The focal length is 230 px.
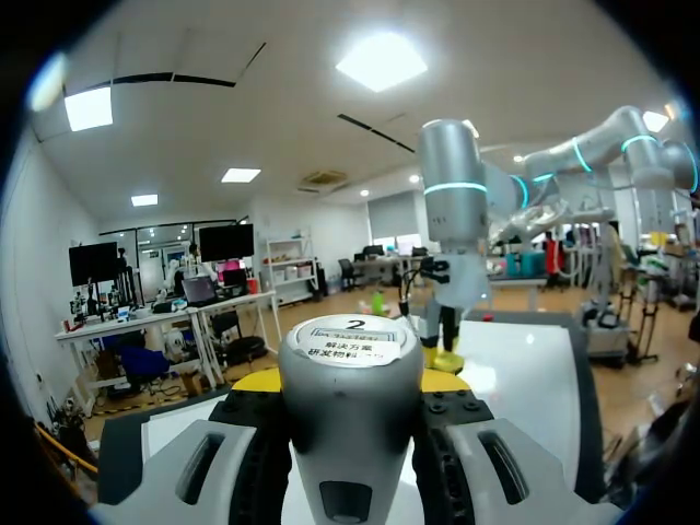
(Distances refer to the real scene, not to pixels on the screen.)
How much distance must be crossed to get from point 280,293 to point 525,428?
5.009 meters

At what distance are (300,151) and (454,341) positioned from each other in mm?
3493

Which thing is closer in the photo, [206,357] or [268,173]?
[206,357]

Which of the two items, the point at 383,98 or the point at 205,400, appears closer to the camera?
the point at 205,400

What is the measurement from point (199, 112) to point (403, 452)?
2864 mm

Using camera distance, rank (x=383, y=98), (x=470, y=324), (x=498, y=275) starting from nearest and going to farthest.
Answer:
(x=470, y=324) → (x=498, y=275) → (x=383, y=98)

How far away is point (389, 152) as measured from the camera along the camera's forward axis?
344.9 centimetres

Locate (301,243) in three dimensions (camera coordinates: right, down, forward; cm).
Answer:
(-130.2, -65.9, 540.5)

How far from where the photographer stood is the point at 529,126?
83.96 inches

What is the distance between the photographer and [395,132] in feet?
9.170

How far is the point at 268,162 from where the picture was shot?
3257mm

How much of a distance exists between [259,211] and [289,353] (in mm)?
5326

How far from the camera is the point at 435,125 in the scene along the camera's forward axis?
0.917 ft

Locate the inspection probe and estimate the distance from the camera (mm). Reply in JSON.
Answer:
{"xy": [350, 348], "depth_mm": 72}

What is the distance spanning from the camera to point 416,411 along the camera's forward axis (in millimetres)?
72

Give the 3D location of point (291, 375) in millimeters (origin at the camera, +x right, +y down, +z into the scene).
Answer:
(-21, 34, 68)

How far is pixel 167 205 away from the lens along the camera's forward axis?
376.6 centimetres

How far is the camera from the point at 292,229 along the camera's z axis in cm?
524.4
